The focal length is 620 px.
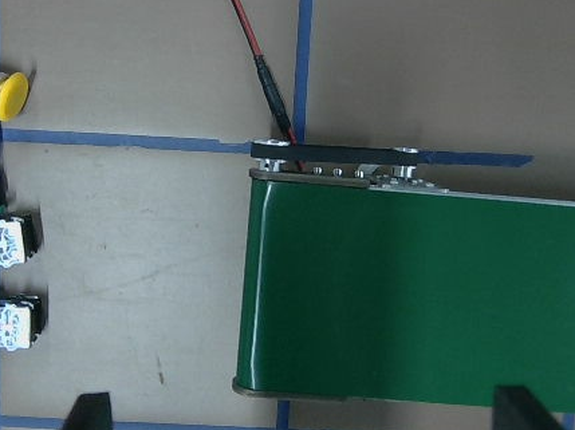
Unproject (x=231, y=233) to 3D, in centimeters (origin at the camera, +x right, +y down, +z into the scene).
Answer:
(-4.6, 1.5, 50.7)

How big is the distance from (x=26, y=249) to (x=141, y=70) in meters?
0.168

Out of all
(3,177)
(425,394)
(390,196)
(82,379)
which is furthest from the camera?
(82,379)

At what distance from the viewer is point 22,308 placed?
19.04 inches

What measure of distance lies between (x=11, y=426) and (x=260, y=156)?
0.325 m

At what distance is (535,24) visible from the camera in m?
0.491

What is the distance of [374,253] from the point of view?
0.437 m

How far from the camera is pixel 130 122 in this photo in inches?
19.10

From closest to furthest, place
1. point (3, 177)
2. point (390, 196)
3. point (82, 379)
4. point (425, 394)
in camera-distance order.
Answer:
point (390, 196), point (425, 394), point (3, 177), point (82, 379)

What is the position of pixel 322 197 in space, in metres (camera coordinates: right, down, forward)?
(0.024, -0.012, 0.427)

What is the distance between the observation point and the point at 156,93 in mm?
482

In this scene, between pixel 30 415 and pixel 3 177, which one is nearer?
pixel 3 177

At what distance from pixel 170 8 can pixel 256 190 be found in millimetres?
166

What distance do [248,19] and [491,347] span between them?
0.992 feet

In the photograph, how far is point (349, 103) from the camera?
19.42 inches

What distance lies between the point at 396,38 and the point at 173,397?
1.141 feet

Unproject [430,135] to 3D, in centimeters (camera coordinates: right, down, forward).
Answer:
(11.5, -6.4, 50.3)

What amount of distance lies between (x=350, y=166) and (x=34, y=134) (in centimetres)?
25.2

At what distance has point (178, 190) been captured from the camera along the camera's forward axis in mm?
498

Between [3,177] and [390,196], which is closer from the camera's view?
[390,196]

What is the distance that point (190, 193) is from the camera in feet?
1.637

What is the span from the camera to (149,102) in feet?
1.585

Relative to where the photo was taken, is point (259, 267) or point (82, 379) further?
point (82, 379)
